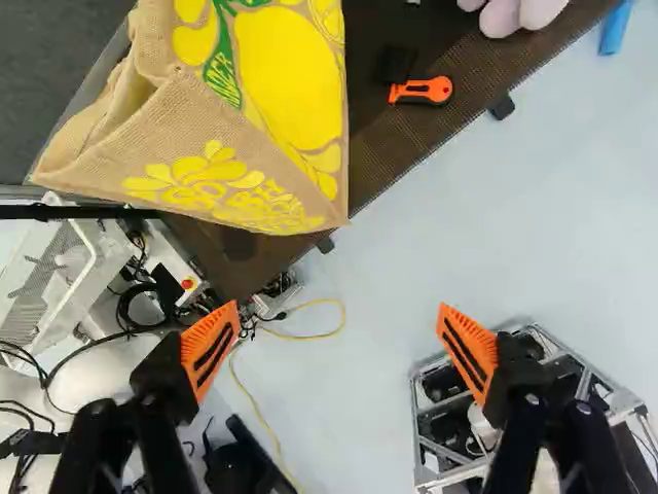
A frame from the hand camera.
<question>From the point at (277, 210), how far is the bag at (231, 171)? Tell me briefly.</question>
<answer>About 96 millimetres, straight-line.</answer>
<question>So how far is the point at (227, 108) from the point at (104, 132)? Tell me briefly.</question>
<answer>Approximately 137 millimetres.</answer>
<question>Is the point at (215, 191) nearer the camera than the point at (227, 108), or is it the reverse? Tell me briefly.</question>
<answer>The point at (227, 108) sits closer.</answer>
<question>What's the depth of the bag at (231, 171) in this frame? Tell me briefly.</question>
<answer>I'd say 250 millimetres.</answer>
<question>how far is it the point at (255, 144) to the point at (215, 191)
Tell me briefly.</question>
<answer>The distance is about 74 millimetres.</answer>
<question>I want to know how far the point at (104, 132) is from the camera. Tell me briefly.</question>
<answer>About 229 millimetres.</answer>
